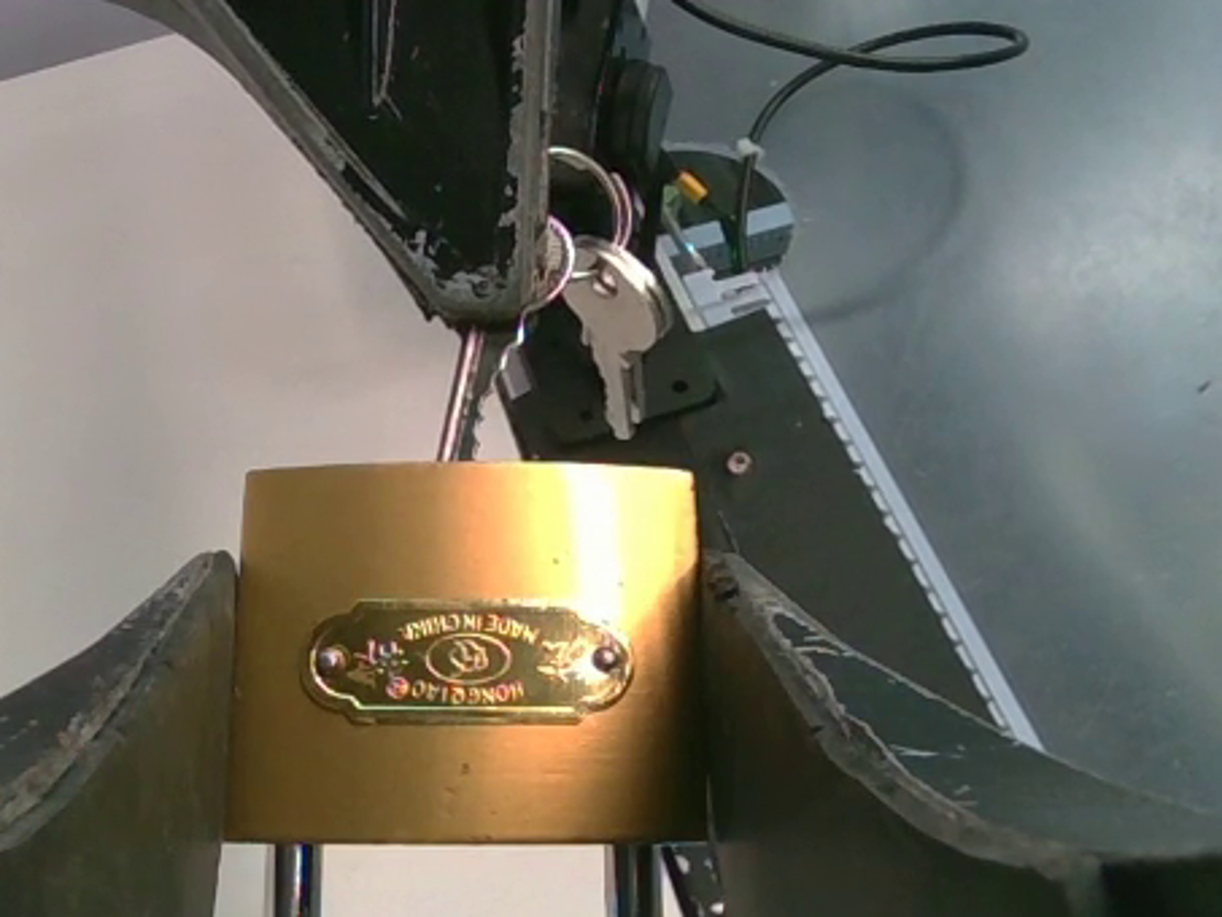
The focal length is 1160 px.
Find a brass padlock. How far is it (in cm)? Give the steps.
Position in the image: (468, 705)
Edge pixels: (465, 465), (465, 842)
Size in pixels = 842 - 465 = 377 px
Actual size: about 4.4 cm
Distance from the camera = focal length * actual size / size in pixels = 1160 * 4.4 / 377 = 13.5 cm
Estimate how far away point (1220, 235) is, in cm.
49.9
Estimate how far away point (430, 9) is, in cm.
16.2
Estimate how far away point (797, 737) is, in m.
0.094
